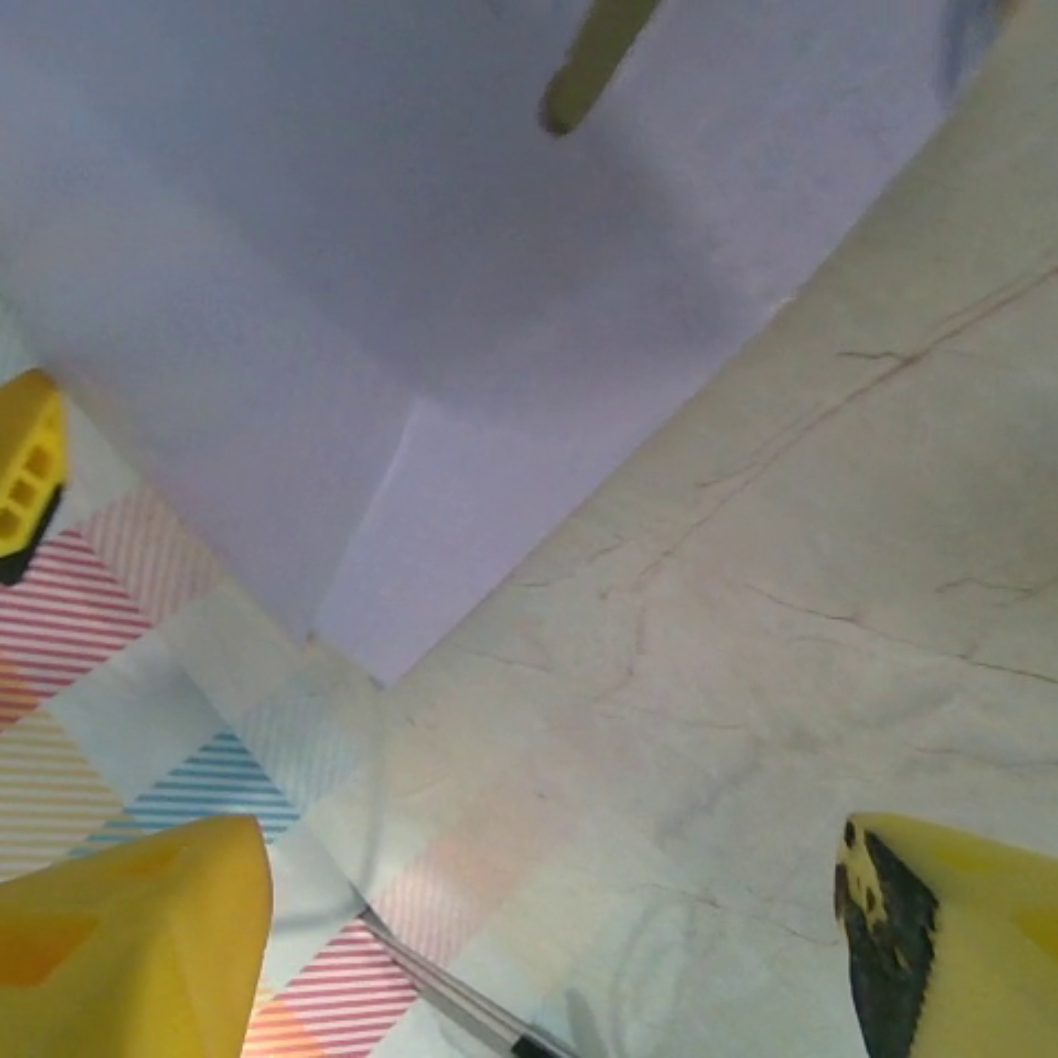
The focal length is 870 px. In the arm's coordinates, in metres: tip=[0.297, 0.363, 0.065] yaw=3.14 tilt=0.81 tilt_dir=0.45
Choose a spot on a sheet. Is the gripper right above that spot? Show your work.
Sheet: at (503, 243)
Spot straight below the gripper: (802, 594)
Error right in the picture ≈ -0.053 m
Error up in the picture ≈ 0.035 m
Picture right, in the arm's axes = (cos(yaw), sin(yaw)) = (cos(3.14), sin(3.14)) = (-1.000, 0.002)
Picture up, in the arm's axes = (-sin(yaw), cos(yaw)) = (-0.002, -1.000)
Move = error right * picture right + error up * picture up = -0.053 * (-1.000, 0.002) + 0.035 * (-0.002, -1.000) = (0.053, -0.035) m
Target = tip + move = (0.297, 0.363) + (0.053, -0.035) = (0.350, 0.328) m
Distance to move = sqrt(0.053^2 + (-0.035)^2) = 0.064 m
Lined up (within 0.02 m)? 0.064 >= 0.02, so no
